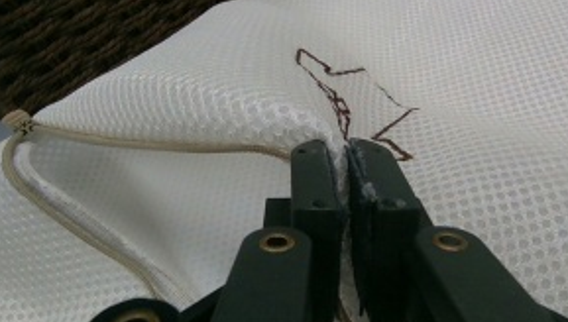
Operator: need distance the surface at <346, 16> to the surface at <240, 183>
Round it.
Robot: roughly 6 inches
Operator: please estimate depth for the surface at <460, 158>
Round it.
Robot: roughly 6 inches
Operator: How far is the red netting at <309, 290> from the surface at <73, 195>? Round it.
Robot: not found
